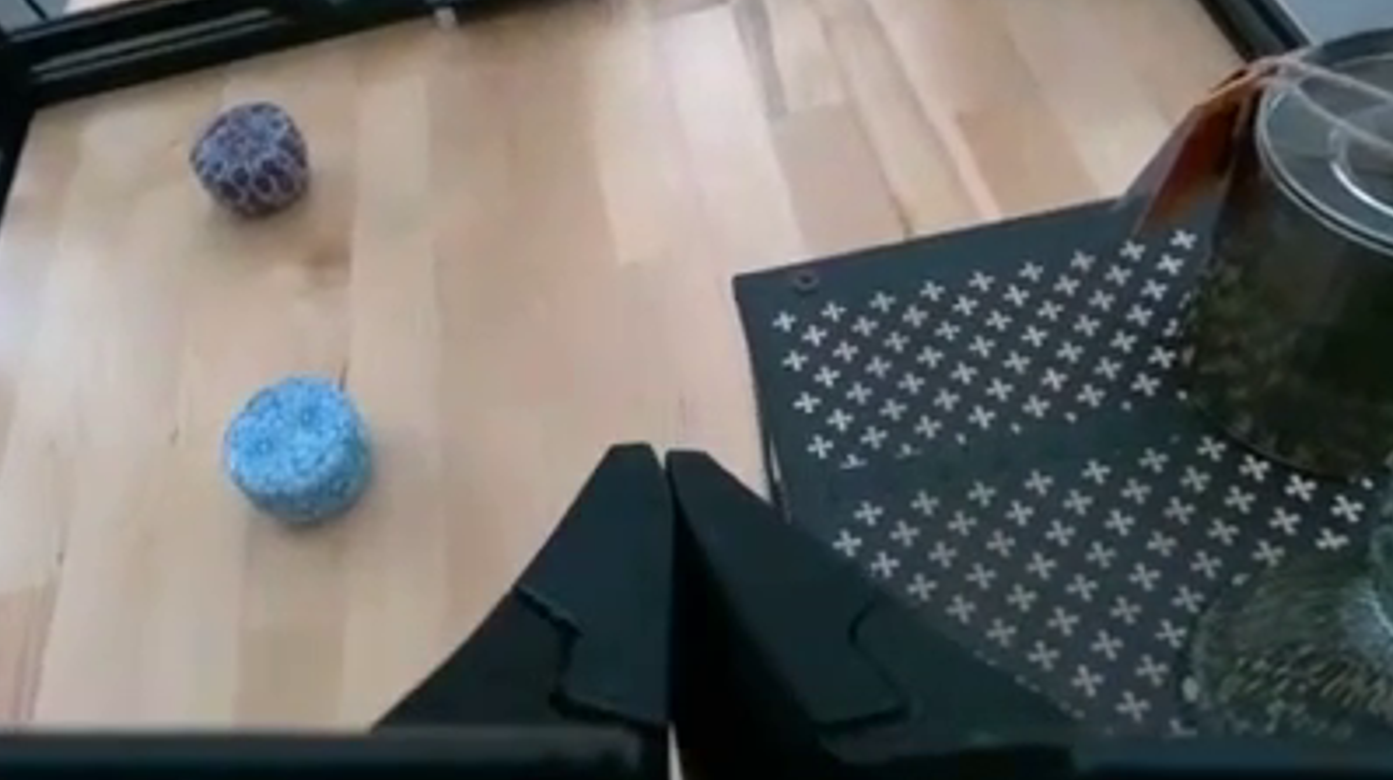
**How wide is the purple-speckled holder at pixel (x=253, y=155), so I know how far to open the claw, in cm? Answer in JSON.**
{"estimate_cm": 6.0}

